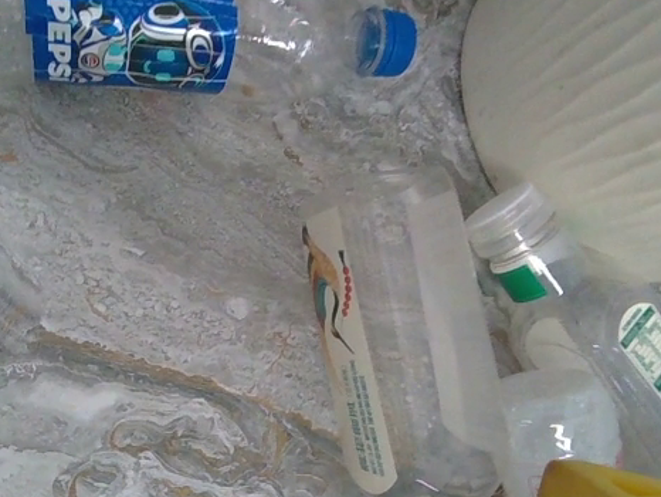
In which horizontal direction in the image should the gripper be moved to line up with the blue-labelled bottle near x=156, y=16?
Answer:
Left
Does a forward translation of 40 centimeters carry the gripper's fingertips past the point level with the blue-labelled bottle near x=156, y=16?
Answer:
Yes
